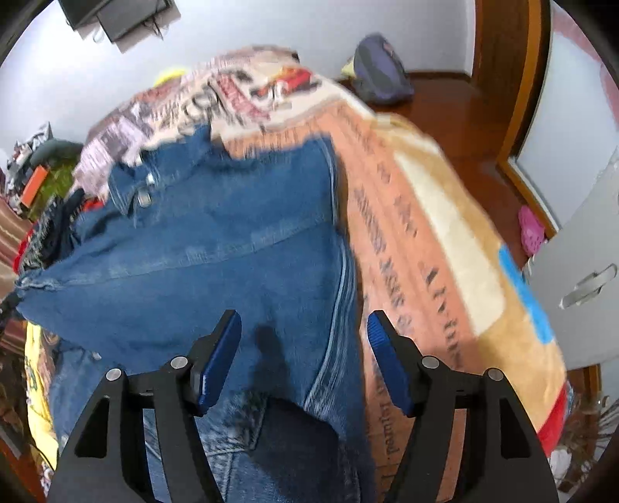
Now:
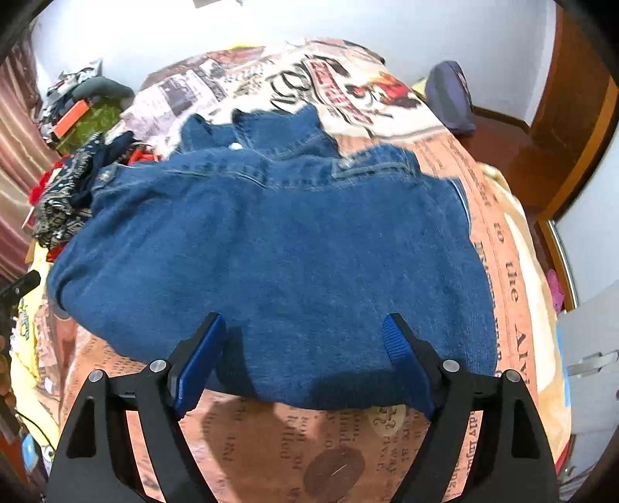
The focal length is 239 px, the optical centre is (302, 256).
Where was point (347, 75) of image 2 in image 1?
[251, 81]
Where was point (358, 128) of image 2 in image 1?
[252, 129]
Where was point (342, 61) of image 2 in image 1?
[246, 69]
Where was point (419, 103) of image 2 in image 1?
[320, 84]
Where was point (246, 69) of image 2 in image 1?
[168, 103]
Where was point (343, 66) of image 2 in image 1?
[246, 74]
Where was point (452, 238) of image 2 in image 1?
[307, 196]
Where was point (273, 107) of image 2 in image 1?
[178, 135]
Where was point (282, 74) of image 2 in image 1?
[193, 99]
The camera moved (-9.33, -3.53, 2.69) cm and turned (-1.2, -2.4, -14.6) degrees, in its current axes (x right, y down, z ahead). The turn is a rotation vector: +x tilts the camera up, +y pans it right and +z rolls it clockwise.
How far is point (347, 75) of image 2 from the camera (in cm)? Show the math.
Same point in image 1: (251, 81)
Lens distortion: too large to triangulate
Estimated depth: about 41.0 cm
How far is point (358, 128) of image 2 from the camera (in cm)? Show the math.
Same point in image 1: (252, 129)
Lens distortion: too large to triangulate
Estimated depth: about 30.7 cm
